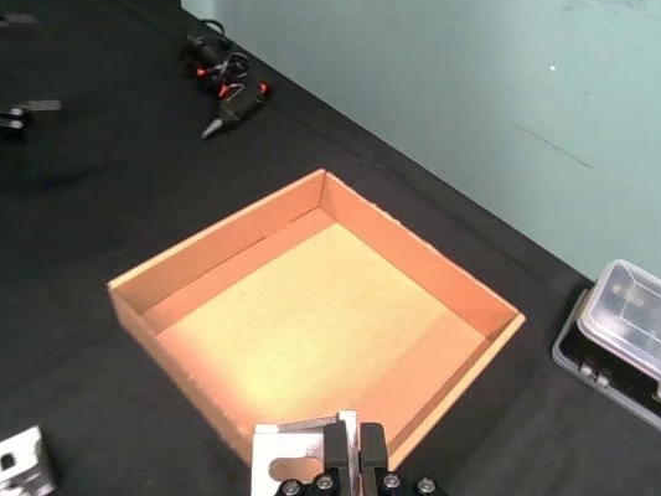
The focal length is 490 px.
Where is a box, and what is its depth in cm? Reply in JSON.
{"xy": [306, 306], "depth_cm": 36.9}
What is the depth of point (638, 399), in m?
0.346
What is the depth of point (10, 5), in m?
0.598
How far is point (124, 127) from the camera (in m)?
0.478
